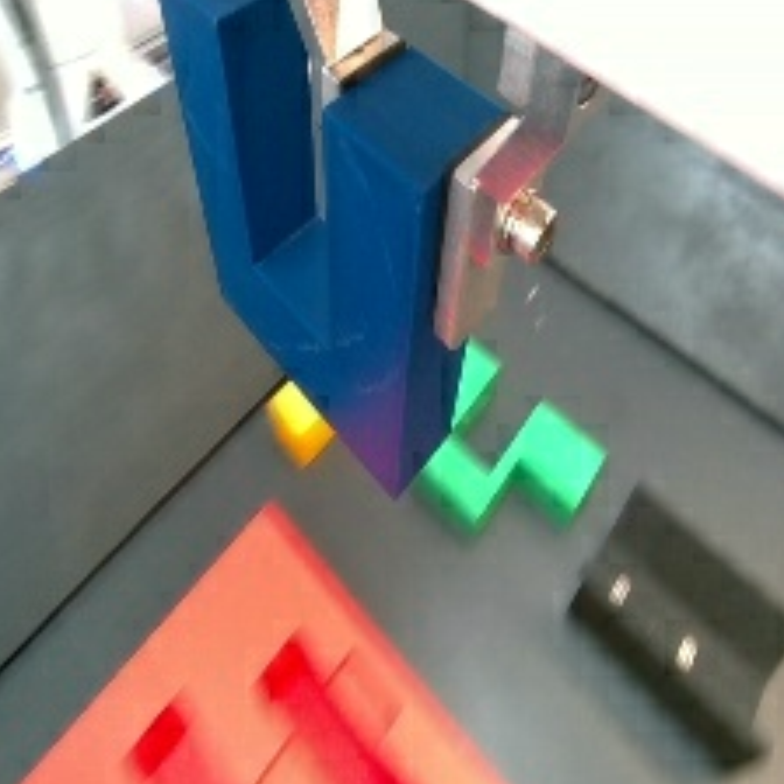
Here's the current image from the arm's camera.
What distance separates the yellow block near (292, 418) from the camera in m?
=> 0.436
